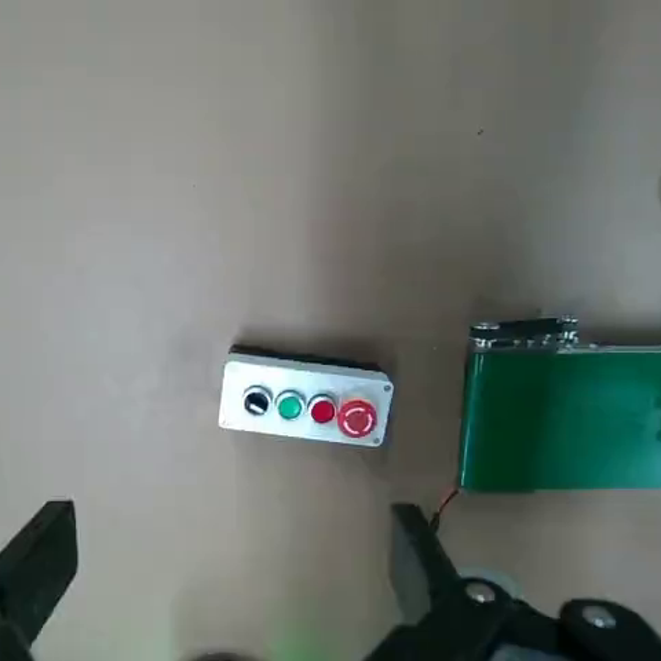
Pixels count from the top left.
Would a move to the left bring the gripper in line with the red button at pixel x=355, y=419? (Y/N)
N

Check whether the control box at pixel x=280, y=395 sits less than 83 cm away from the jaw tips. (Y/N)
Y

Robot, how far forward along the gripper's pointing direction is the red button at pixel x=355, y=419 from your fingertips in cm? Roughly is fine.
36 cm

